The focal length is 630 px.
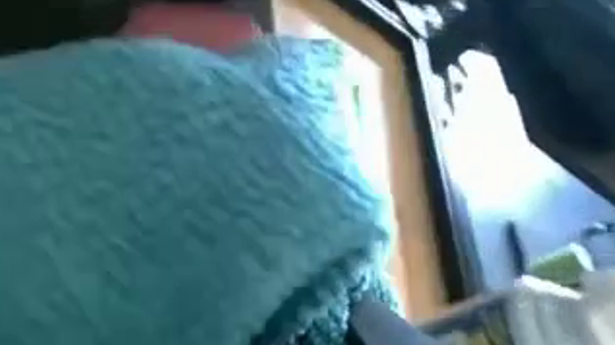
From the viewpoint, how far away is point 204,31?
0.313 feet

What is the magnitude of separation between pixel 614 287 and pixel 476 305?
0.258 ft

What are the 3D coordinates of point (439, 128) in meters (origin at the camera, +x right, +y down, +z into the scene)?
(0.143, -0.047, 0.700)

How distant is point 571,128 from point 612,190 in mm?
134

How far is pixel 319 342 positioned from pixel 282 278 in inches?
0.46

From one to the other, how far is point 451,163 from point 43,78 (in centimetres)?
63.1

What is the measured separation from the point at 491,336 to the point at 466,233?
31.1cm

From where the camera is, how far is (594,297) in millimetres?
307

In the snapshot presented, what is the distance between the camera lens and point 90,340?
0.065 m

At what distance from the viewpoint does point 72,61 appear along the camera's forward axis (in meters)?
0.078

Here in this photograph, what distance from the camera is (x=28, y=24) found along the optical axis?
8.3cm

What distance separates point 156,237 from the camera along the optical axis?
7.1cm

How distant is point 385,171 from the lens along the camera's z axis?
1.958 feet

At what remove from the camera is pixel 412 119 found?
0.691 m

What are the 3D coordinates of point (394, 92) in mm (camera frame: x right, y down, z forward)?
(93, -86, 693)

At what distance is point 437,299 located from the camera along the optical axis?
0.550 meters

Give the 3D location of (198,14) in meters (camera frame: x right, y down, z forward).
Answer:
(-0.017, -0.024, 0.098)

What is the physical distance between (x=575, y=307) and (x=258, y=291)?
0.908ft

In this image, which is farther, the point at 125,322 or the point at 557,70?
the point at 557,70

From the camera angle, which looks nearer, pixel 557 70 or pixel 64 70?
pixel 64 70
